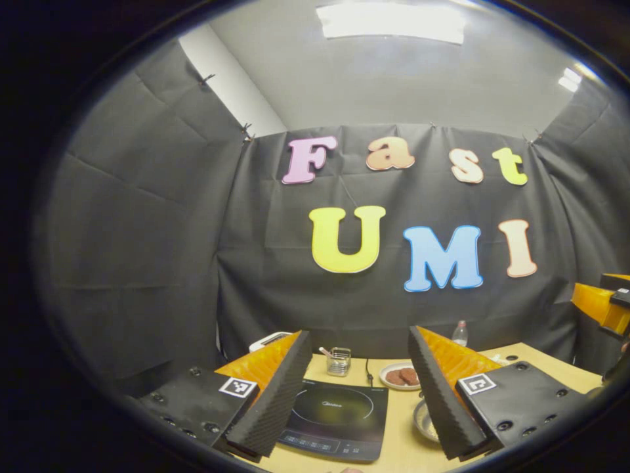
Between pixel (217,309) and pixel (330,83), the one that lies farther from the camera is pixel (330,83).
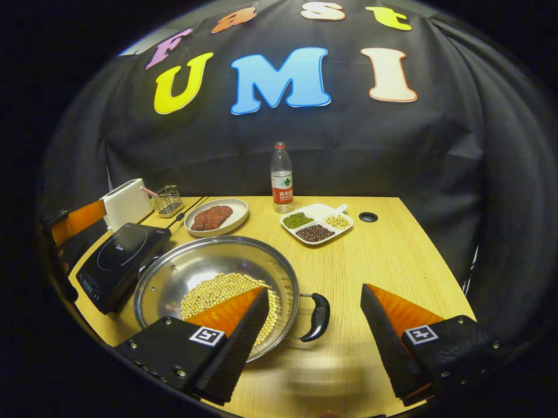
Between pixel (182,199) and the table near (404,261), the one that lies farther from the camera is pixel (182,199).
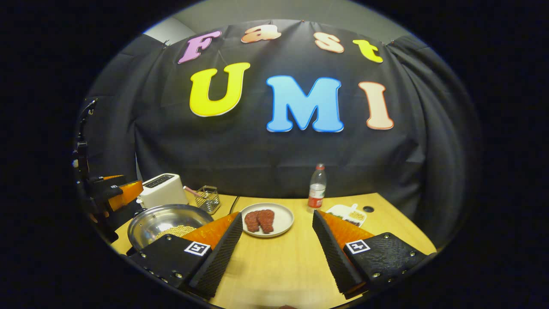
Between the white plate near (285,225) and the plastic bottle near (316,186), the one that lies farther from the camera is the plastic bottle.
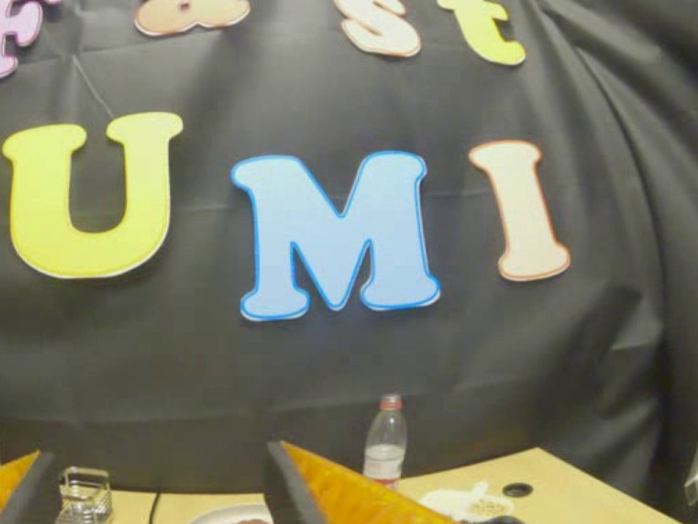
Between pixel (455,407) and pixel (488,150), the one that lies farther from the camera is pixel (488,150).
